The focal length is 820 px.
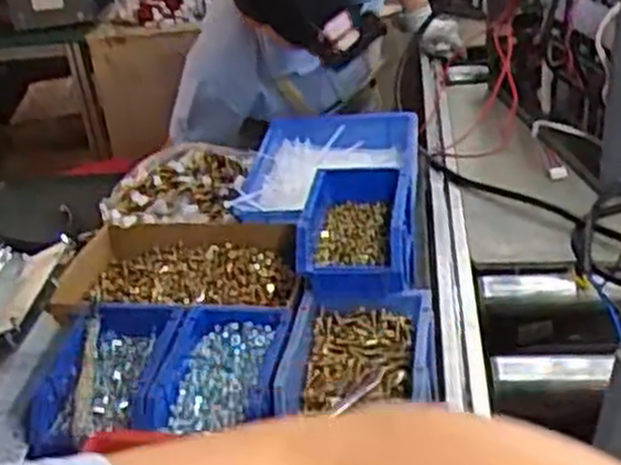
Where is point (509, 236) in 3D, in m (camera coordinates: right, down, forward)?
(0.248, 0.005, 1.032)

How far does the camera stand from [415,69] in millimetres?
1634

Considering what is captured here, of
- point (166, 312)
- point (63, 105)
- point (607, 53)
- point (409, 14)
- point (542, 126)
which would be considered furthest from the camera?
point (63, 105)

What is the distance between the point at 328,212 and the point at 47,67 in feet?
5.98

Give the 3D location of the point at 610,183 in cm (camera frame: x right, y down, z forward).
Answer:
(39.0, -6.4, 107.4)

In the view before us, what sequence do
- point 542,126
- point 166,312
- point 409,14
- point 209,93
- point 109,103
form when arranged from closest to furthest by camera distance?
point 166,312
point 542,126
point 209,93
point 409,14
point 109,103

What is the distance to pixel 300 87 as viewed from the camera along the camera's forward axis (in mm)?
1411

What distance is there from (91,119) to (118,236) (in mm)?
1447

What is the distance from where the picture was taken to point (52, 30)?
2083mm

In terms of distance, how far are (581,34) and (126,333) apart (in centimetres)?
73.9

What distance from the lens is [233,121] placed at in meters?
1.50

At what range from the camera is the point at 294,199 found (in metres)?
1.02

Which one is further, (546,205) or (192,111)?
(192,111)

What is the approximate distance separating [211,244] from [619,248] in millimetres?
460

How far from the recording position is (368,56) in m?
1.32

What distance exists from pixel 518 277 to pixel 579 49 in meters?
0.39

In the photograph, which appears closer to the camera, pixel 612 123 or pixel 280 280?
pixel 280 280

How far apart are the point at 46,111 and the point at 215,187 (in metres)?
1.53

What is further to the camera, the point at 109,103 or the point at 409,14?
the point at 109,103

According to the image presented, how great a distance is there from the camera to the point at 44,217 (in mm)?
1151

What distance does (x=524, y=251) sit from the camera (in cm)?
101.1

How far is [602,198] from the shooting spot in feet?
3.47

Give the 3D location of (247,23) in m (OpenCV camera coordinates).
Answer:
(-0.100, -0.330, 1.283)
